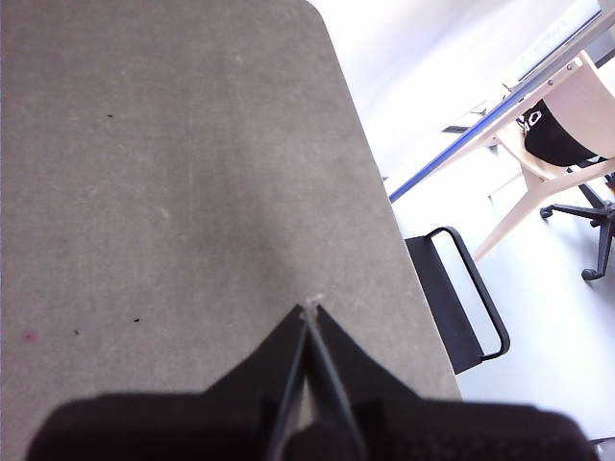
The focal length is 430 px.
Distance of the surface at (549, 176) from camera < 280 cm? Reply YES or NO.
YES

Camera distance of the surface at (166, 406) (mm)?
56

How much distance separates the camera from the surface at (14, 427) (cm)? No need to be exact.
35

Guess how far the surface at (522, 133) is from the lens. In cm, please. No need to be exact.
158

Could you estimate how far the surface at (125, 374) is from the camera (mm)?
403

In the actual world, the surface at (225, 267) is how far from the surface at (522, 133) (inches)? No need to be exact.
57

